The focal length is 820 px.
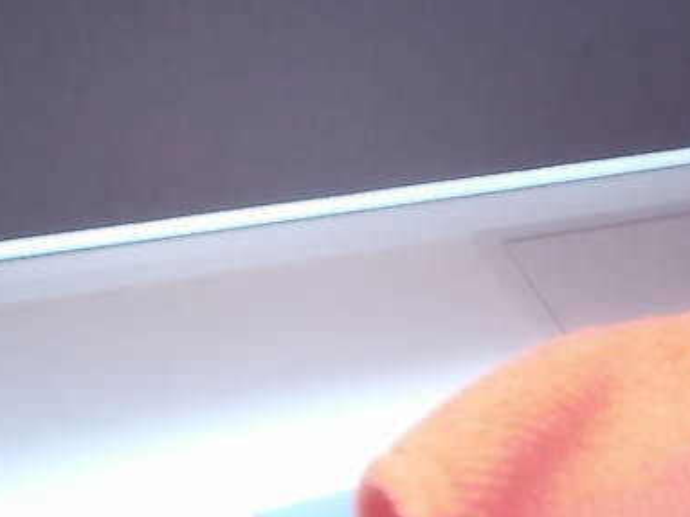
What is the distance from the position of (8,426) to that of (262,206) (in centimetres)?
17.2

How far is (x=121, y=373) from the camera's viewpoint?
1.253ft

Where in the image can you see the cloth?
[656, 467]

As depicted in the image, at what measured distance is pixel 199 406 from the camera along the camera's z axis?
372 mm

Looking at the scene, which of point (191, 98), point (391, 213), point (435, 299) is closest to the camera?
point (191, 98)

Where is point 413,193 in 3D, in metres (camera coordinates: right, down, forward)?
(0.040, -0.038, 0.482)

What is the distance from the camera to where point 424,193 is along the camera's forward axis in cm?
48.5

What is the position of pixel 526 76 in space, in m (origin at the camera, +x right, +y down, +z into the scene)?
(0.096, -0.097, 0.439)

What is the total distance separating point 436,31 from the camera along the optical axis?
0.402m

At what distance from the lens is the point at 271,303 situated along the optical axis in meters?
0.424

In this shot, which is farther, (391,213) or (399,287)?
(391,213)

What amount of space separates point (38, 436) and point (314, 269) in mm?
166

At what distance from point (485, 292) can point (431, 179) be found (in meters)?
0.074

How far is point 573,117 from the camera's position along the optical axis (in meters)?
0.470

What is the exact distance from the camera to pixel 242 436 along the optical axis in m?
0.361

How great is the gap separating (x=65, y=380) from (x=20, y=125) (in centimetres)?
12.0

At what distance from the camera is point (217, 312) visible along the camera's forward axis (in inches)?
16.37
